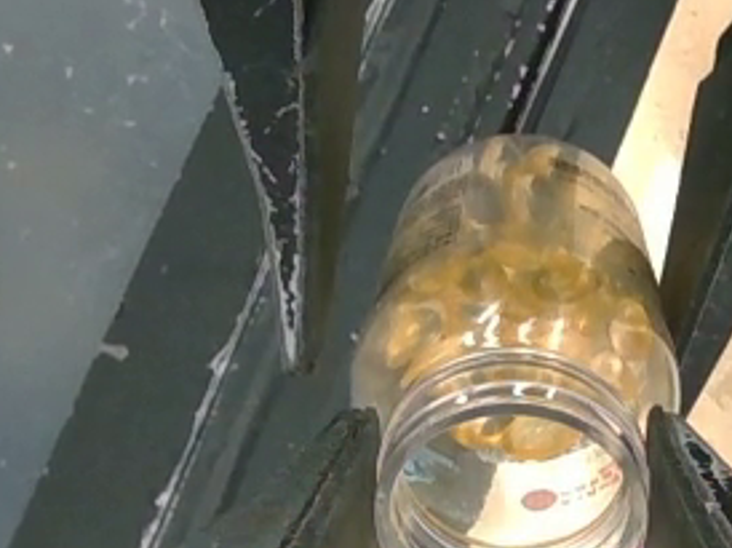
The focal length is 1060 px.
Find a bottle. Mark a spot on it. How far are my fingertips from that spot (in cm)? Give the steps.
Where the fingertips would meet: pixel (516, 437), depth ≈ 14.9 cm
Bottle: pixel (514, 367), depth ≈ 14.6 cm
Forward = object depth - fingertip depth = 14.6 - 14.9 = -0.3 cm
Right of the fingertips ≈ 0.0 cm
Down from the fingertips ≈ -1.0 cm
Distance = sqrt(forward^2 + right^2 + down^2) = sqrt((-0.3)^2 + 0.0^2 + (-1.0)^2) = 1.0 cm
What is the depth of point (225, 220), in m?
0.377
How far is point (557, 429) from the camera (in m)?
0.141
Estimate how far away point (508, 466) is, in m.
0.139
